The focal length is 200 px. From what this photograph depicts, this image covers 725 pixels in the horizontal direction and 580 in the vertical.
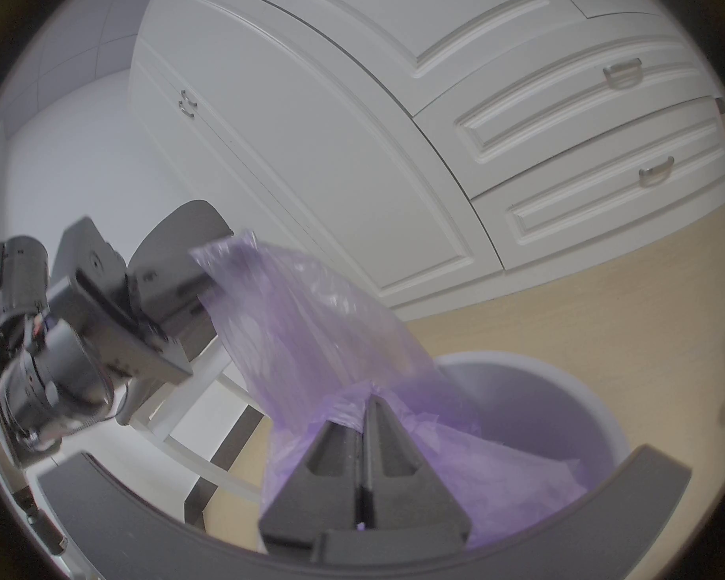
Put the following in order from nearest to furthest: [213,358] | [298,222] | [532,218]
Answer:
[213,358], [532,218], [298,222]

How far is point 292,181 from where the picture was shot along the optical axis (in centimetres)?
47.4

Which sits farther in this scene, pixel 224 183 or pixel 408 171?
pixel 224 183

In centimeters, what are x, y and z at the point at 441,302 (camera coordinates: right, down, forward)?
(22.4, 3.5, 55.6)

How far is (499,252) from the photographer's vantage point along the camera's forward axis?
384 mm

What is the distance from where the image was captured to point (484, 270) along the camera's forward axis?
1.408ft

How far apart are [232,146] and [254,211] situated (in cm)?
21.6

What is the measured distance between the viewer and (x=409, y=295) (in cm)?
58.3

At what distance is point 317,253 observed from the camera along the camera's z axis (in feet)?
2.018

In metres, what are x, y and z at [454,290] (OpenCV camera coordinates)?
(0.243, 0.000, 0.509)

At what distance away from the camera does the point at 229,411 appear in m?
0.727

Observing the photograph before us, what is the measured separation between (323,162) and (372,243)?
0.746 feet

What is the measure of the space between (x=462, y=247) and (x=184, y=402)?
587 mm

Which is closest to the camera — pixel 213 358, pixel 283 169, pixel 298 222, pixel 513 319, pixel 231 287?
pixel 231 287

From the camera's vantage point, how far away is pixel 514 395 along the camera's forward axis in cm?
12.7

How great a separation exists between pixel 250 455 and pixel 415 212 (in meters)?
1.037

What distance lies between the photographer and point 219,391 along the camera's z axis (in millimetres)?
733

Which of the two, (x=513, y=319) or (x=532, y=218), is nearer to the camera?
(x=532, y=218)

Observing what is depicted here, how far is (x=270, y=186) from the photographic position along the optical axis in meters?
0.509

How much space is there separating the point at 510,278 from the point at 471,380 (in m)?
0.380

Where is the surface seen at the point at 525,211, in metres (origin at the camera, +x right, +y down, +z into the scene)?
(0.308, -0.148, 0.308)

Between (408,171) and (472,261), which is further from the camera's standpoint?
(472,261)

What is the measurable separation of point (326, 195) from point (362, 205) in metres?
0.095
